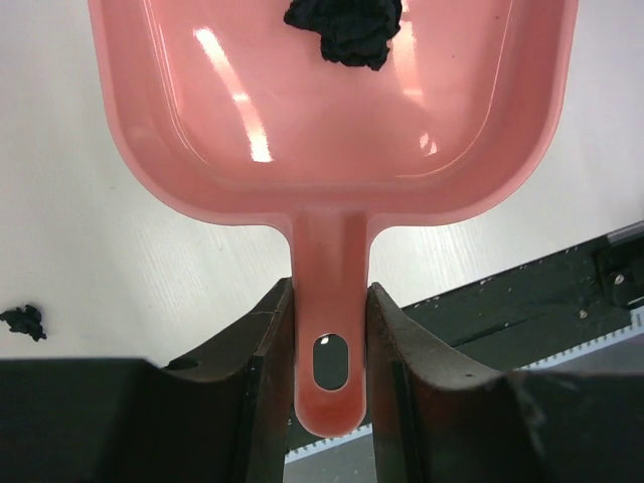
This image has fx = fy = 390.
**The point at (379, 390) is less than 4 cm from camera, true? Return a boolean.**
False

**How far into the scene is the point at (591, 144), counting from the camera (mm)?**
It's about 418 mm away.

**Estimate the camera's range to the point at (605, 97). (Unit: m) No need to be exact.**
It's 0.41 m away.

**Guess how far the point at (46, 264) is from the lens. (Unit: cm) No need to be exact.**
The depth is 39 cm.

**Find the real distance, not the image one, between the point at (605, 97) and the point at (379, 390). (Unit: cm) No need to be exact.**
Around 47 cm.

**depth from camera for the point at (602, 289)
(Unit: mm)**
It's 443 mm away.

